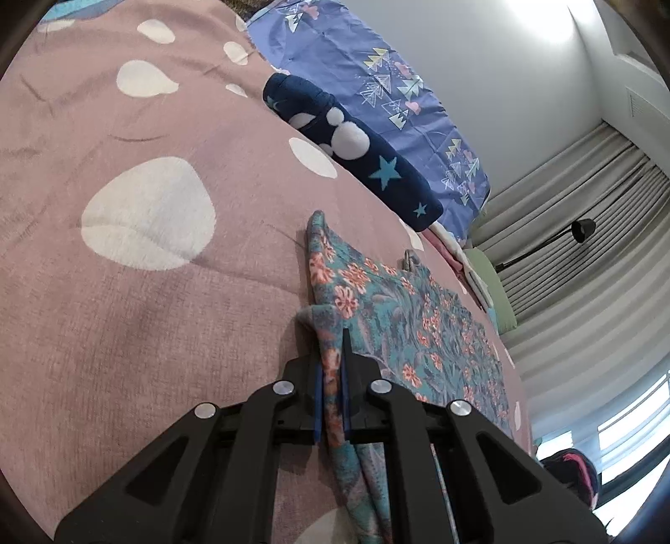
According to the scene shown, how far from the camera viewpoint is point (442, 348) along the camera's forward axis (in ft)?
0.755

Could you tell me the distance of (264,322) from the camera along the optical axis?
10.8cm

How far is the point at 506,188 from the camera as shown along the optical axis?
4.963 ft

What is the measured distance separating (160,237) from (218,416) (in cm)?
7.3

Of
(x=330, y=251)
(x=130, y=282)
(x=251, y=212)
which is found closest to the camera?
(x=130, y=282)

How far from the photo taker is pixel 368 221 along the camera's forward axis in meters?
0.262

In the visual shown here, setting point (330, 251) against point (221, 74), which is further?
point (221, 74)

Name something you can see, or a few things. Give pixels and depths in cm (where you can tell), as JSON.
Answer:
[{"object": "black lamp", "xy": [582, 230]}, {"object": "pink bedcover", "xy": [147, 272], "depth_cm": 7.8}]

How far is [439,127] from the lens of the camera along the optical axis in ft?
3.316

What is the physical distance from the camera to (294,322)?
12.0 cm

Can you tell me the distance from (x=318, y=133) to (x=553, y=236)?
1624mm

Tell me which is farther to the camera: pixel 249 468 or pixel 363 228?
pixel 363 228

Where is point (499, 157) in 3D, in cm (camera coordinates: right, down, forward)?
(110.2, -74.8, 132.5)

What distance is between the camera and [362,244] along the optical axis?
219 millimetres

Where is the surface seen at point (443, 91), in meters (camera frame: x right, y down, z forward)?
(0.576, -0.927, 1.007)

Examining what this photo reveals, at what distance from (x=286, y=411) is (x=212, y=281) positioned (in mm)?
60

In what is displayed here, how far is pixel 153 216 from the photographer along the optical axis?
0.297ft

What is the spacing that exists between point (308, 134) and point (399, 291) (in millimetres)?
277
